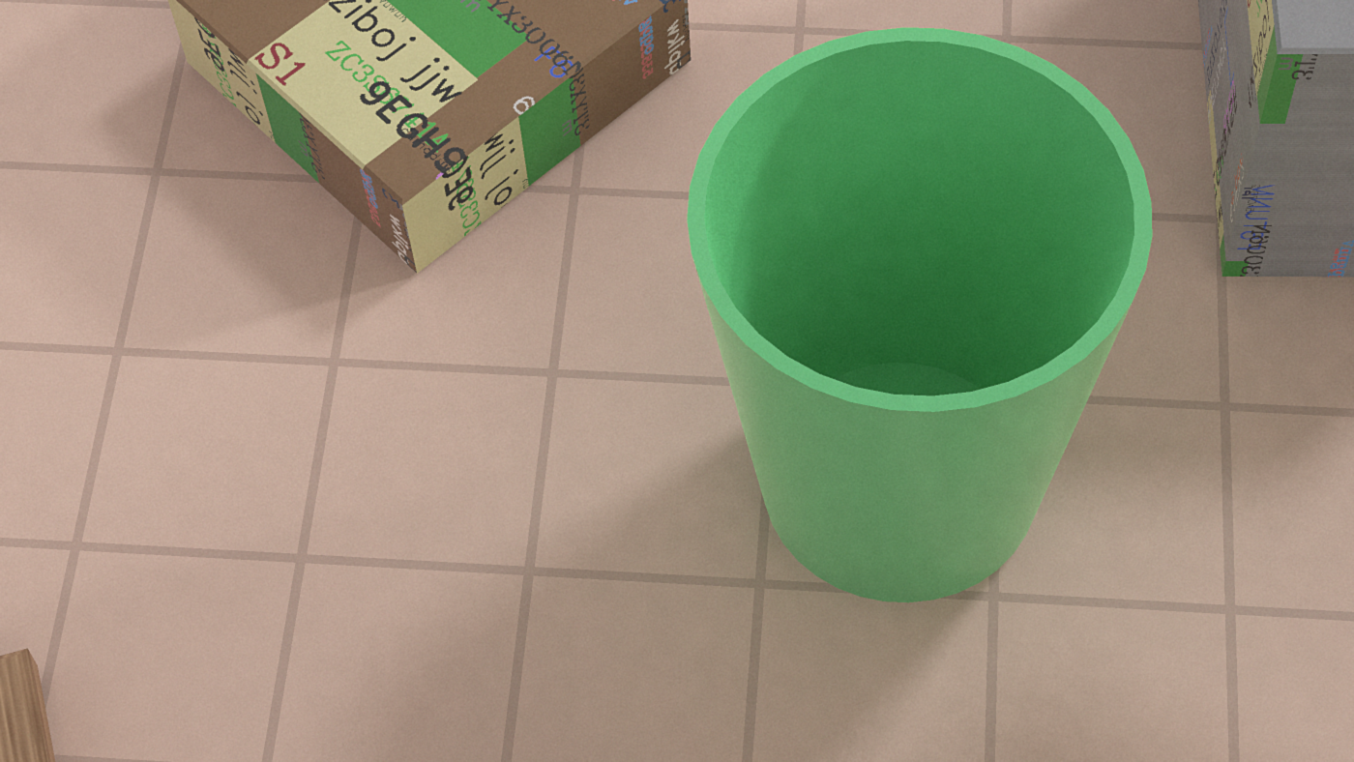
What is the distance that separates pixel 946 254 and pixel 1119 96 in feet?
0.288

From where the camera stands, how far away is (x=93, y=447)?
558 mm

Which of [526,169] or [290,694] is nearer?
[290,694]

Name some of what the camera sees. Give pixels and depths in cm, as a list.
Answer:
- cup (914, 284): 53.7 cm

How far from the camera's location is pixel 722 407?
21.95 inches

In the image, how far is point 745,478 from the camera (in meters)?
0.549

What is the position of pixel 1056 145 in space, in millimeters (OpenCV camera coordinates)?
(68, -42, 488)

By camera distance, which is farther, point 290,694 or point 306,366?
point 306,366

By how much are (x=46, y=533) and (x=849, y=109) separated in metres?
0.185

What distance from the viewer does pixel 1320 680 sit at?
52.2 centimetres

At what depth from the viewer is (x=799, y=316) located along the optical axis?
532mm

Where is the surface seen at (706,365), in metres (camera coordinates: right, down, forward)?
(0.006, -0.003, 0.563)

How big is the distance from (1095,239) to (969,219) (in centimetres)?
3.6

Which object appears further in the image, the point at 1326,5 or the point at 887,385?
the point at 887,385

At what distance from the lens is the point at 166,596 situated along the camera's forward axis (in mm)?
540

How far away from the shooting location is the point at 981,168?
19.92 inches

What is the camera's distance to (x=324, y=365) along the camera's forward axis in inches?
22.29

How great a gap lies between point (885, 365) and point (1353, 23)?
0.116 m
